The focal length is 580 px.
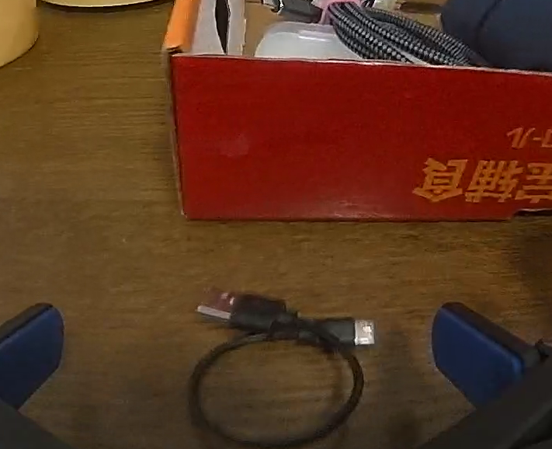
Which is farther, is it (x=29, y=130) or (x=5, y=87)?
(x=5, y=87)

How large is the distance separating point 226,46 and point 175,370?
0.160 meters

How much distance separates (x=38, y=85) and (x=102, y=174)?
9.7 cm

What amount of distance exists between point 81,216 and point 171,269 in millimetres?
47

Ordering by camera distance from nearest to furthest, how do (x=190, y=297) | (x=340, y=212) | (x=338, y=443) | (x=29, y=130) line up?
(x=338, y=443) → (x=190, y=297) → (x=340, y=212) → (x=29, y=130)

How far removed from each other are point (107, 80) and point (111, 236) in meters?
0.124

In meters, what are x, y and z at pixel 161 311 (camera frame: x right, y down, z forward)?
(-0.038, 0.029, 0.191)

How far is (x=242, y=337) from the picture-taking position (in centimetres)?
18.3

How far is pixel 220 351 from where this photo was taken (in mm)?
178

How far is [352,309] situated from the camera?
0.194m

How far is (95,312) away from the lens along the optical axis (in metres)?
0.188

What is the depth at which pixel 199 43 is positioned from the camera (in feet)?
0.672

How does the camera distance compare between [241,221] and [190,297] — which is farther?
[241,221]

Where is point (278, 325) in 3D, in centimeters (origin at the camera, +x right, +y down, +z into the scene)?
(0.1, 3.2, 18.0)

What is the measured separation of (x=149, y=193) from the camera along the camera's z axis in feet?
0.768

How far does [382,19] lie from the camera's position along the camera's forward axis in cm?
27.7

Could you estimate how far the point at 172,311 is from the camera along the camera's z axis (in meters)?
0.191
